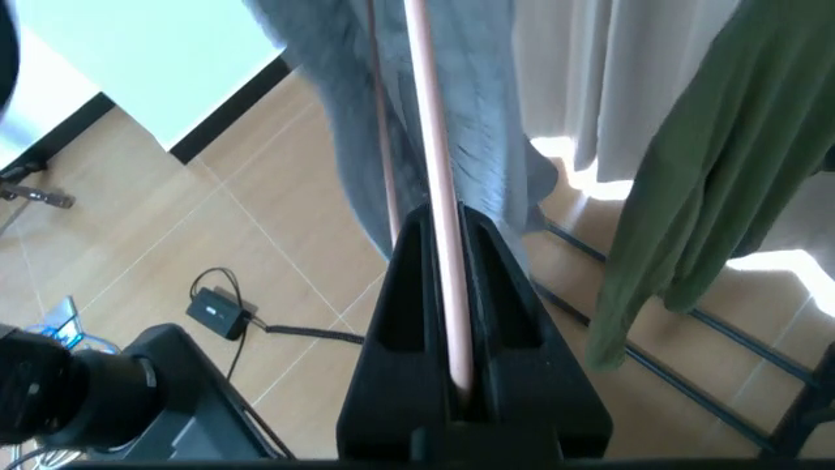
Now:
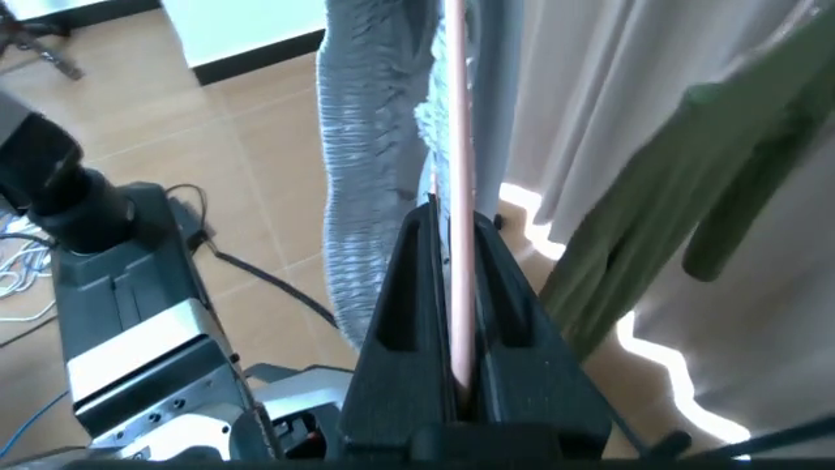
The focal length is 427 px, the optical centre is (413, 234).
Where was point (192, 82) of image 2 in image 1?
[175, 164]
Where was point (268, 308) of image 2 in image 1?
[338, 365]
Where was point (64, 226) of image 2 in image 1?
[79, 436]
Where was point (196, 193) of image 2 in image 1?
[222, 275]
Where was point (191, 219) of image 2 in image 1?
[228, 304]
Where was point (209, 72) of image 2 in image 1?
[187, 147]
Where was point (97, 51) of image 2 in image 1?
[77, 171]
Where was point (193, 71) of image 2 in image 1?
[171, 153]
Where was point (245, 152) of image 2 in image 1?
[252, 213]
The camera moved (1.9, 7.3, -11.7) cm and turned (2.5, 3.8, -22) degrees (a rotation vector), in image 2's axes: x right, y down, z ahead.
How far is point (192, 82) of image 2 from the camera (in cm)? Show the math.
Same point in image 1: (175, 164)
Lens distortion: small
With the camera's turn undone = (175, 164) rotated by (-2.5, -3.8, 22) degrees = (182, 89)
Parallax in x = 182 − 192 = -10 px
Pixels from centre = 182 − 413 = -231 px
Depth = (focal length × move right − pixels from centre × move ahead) / parallax = (427 × 1.9 − (-231) × (-11.7)) / (-10) = (811.3 − 2702.7) / (-10) = -1891.4 / (-10) = 189.1 cm
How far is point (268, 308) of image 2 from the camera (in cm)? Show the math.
Same point in image 1: (338, 365)
Lens distortion: small
With the camera's turn undone = (338, 365) rotated by (-2.5, -3.8, 22) degrees = (259, 343)
Parallax in y = 343 − 308 = 35 px
Pixels from centre = 343 − 234 = 109 px
Depth = (focal length × move down − pixels from centre × move ahead) / parallax = (427 × 7.3 − 109 × (-11.7)) / 35 = (3117.1 − (-1275.3)) / 35 = 4392.4 / 35 = 125.5 cm
